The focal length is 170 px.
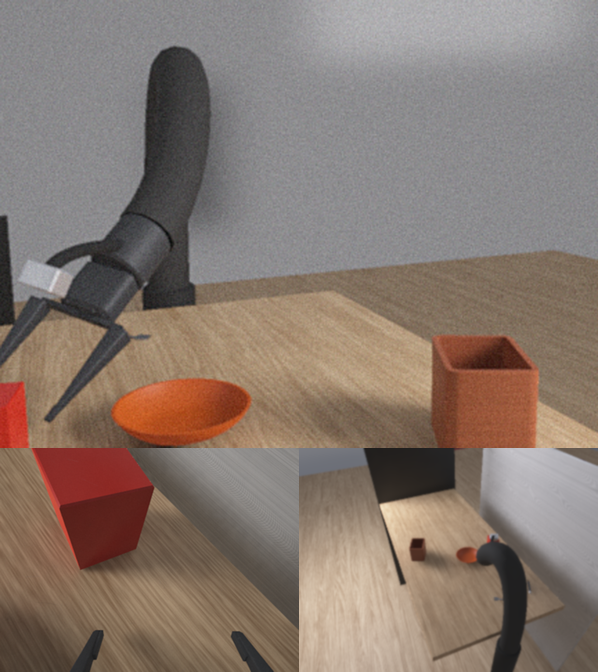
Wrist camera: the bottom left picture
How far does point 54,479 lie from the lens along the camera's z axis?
0.079 metres

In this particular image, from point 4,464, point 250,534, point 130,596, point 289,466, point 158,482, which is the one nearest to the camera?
point 130,596

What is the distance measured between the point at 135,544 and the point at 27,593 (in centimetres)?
8.4

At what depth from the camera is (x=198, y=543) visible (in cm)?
17.1

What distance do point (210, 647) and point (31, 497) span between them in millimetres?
196

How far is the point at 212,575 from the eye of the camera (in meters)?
0.158

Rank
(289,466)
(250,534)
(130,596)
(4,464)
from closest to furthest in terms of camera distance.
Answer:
(130,596) < (4,464) < (289,466) < (250,534)

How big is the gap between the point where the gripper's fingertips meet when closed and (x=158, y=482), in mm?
532

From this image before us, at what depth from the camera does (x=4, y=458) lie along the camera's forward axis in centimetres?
16.6

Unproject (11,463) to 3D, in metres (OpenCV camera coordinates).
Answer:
(-0.134, -0.094, 0.165)

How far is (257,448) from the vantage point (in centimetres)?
31.5

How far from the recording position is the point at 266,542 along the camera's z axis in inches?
15.41

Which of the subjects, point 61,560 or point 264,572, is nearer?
point 61,560

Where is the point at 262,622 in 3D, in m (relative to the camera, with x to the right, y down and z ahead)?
(0.098, 0.054, 0.147)

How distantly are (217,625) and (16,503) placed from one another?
0.652ft

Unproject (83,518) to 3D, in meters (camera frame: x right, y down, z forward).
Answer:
(-0.033, -0.021, 0.086)

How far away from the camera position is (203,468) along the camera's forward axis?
0.412 metres

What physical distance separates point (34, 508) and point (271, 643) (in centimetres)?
23.1

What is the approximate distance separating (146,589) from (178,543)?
5.7 cm

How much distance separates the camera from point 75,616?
0.386 ft

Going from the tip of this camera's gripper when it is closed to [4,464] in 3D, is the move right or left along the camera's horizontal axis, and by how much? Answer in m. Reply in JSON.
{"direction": "left", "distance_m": 0.149}

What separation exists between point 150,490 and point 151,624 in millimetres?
92

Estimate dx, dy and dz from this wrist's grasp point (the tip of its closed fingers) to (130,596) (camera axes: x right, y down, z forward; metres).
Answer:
(-0.026, -0.018, 0.026)

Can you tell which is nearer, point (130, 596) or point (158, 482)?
point (130, 596)

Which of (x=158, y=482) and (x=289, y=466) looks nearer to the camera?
(x=289, y=466)

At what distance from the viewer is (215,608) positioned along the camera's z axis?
0.144 metres
